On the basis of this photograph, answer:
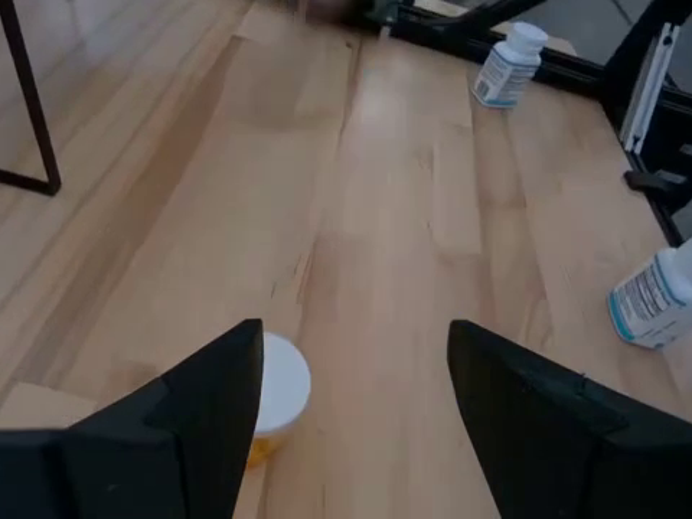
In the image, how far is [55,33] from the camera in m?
0.423

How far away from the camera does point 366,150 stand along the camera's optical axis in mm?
434

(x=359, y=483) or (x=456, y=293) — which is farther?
(x=456, y=293)

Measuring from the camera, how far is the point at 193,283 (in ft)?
0.960

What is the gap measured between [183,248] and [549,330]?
0.270m

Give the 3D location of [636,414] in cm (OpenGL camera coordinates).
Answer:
(4.0, -2.1, -6.6)

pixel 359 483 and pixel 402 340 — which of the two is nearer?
pixel 359 483

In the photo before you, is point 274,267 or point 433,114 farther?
point 433,114

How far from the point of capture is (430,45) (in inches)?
24.13

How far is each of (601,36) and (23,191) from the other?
3.727 metres

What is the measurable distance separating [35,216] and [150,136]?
0.115m

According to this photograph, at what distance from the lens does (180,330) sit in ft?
0.883

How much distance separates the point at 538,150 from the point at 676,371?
0.849 ft

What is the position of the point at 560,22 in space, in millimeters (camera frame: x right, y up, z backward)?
(1416, 1575, -3165)

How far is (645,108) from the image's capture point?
1.895ft

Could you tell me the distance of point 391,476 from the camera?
0.251m

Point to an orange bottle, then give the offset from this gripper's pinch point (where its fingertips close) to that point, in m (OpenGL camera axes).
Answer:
(271,401), offset (-0.035, -0.038, -0.080)

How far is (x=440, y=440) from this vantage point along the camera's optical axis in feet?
0.895
